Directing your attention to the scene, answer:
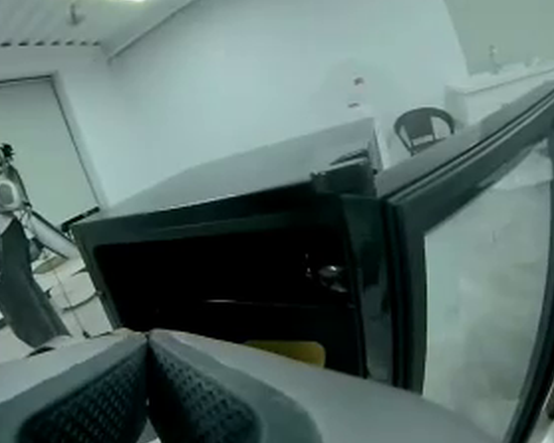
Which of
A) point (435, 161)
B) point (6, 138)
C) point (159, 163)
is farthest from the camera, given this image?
point (159, 163)

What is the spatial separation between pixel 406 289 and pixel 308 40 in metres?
3.580

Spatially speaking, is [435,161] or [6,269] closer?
[435,161]

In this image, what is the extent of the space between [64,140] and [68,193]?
29.05 inches

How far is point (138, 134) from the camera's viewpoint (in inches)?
162.11

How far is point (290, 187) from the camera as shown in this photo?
0.771 feet

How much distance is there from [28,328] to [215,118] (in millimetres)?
3233

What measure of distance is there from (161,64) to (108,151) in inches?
58.33

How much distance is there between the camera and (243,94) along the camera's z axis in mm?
3559

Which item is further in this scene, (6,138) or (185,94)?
(185,94)

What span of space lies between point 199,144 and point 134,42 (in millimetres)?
1866

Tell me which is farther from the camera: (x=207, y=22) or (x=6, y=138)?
(x=207, y=22)

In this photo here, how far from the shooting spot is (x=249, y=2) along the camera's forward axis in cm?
309.2

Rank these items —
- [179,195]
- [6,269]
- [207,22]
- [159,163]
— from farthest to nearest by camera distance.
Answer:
[159,163]
[207,22]
[6,269]
[179,195]

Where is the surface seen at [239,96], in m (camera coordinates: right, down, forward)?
(-0.400, -1.545, 3.578)

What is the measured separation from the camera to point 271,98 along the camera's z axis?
3496 mm

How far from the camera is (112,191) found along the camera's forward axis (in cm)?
366.9

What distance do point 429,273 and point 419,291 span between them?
20 millimetres

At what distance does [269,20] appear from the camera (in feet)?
10.270

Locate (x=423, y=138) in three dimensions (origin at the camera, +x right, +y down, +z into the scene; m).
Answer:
(1.503, -0.777, 3.068)

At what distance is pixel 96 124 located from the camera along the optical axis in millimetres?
3446

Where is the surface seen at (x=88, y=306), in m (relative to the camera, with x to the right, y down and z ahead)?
(-1.655, 0.853, 2.366)

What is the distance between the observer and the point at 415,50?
114.78 inches
